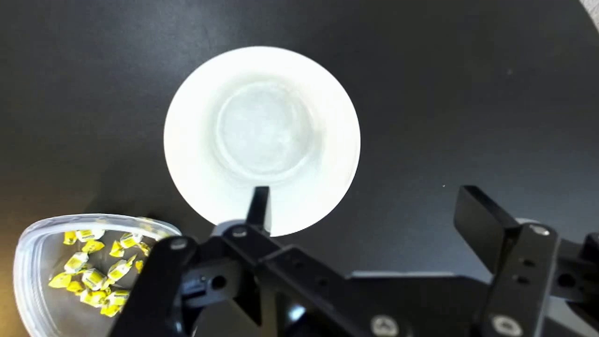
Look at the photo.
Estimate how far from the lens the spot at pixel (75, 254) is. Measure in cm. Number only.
38.3
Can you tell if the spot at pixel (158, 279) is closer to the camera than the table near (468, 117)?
yes
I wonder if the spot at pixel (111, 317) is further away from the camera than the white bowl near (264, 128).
yes
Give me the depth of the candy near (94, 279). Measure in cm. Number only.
39.2
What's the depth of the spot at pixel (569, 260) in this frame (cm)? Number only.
11.2
